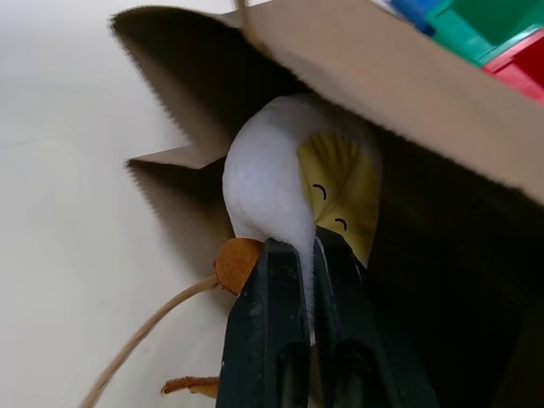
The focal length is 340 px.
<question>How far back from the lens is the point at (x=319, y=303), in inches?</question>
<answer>2.8 inches</answer>
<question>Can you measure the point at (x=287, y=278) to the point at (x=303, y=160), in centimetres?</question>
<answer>4.4 centimetres</answer>
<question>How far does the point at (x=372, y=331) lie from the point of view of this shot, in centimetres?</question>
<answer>6.1 centimetres</answer>
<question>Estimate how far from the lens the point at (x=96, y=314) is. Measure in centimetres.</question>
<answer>15.4 centimetres</answer>
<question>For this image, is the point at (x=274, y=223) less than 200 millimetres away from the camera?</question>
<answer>yep</answer>
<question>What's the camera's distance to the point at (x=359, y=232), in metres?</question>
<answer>0.123 metres</answer>
